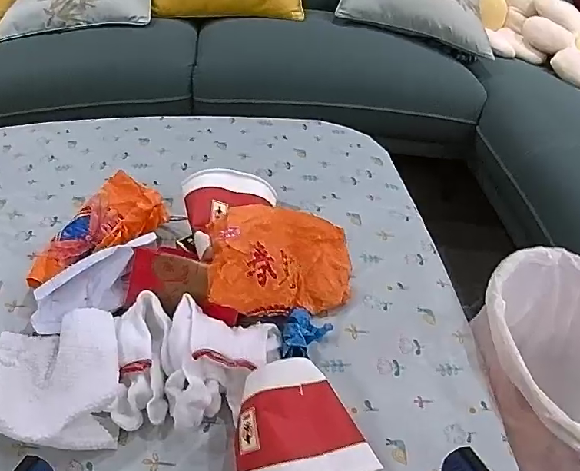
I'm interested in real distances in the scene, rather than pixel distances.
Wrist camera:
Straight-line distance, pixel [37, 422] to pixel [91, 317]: 9.2 cm.
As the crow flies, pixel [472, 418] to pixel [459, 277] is 83.6 cm.
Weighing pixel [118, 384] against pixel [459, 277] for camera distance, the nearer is pixel [118, 384].
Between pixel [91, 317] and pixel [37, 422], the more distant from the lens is pixel [91, 317].
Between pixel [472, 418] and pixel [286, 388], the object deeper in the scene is pixel [472, 418].
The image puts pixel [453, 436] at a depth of 31.3 cm.
